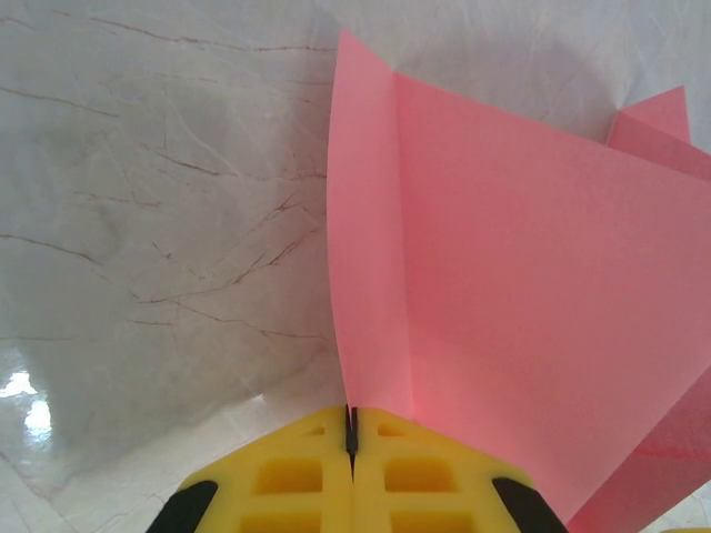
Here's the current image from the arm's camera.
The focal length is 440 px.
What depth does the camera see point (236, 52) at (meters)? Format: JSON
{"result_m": 0.084}
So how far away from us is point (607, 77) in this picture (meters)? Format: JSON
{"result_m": 0.123}
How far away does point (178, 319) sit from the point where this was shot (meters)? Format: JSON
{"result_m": 0.092}
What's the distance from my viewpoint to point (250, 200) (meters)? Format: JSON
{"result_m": 0.092}
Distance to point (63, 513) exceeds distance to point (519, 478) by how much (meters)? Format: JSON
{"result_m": 0.029}
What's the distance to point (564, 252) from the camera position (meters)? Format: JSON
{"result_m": 0.112}
